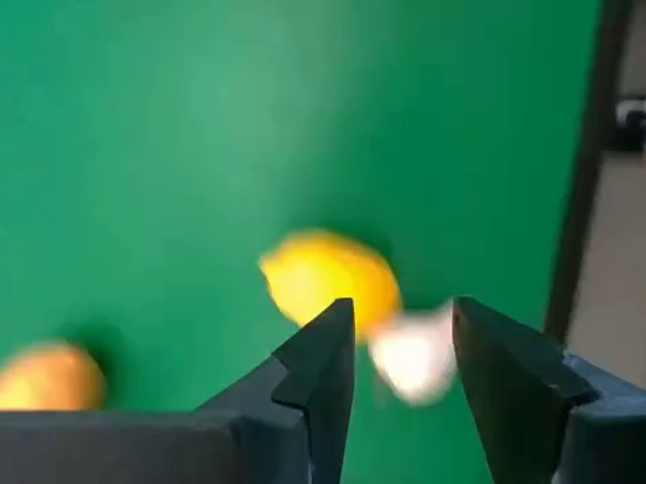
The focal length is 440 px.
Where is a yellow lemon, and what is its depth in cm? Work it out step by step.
Pixel: (329, 276)
Edge pixels: (260, 266), (400, 297)
Size in the image = √((400 − 260)² + (297 − 266)²) = 143 px
Actual size ≈ 7.6 cm
Depth = focal length × actual size / size in the image = 440 × 7.6 / 143 = 23.4 cm
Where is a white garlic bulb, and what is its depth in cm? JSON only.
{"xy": [413, 355], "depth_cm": 23.5}
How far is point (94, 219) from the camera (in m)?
0.247
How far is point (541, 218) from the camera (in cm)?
25.5
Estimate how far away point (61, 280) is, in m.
0.256
